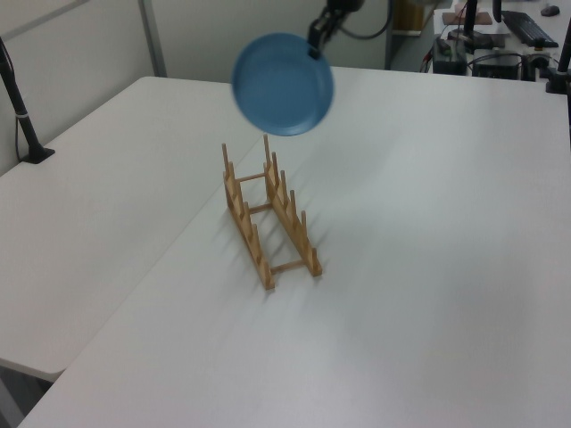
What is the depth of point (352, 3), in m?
0.93
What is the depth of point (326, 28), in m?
0.98
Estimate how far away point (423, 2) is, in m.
0.80
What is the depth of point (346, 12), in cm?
93.8
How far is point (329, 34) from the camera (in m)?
0.99
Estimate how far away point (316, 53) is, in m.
1.04
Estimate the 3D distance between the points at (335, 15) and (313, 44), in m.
0.09
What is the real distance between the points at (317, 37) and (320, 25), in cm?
2.4
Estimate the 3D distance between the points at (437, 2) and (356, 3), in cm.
16.7
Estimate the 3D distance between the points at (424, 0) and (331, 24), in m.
0.21
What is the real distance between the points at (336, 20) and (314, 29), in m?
0.05
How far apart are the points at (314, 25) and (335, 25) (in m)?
0.05
